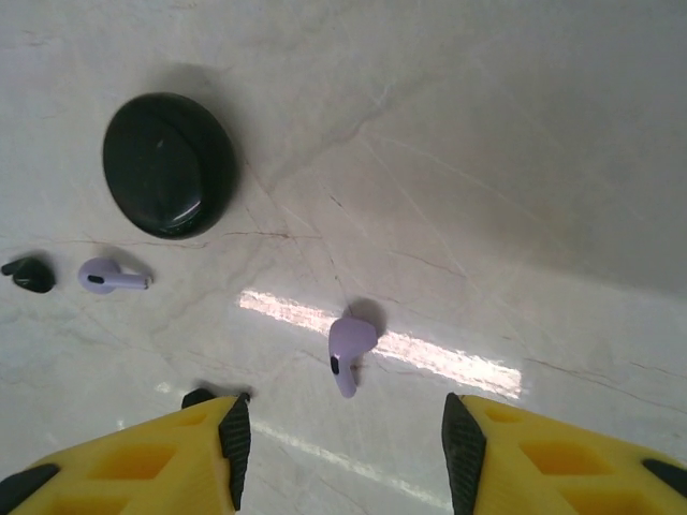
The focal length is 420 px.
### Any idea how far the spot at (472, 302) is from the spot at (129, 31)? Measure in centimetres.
Estimated: 15.0cm.

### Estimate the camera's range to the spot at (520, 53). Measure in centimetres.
About 10.8cm.

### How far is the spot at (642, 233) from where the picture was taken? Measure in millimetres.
Estimated at 110mm.

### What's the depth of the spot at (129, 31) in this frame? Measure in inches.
Looks like 5.8in.

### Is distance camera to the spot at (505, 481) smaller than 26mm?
No

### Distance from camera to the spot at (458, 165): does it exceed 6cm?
Yes

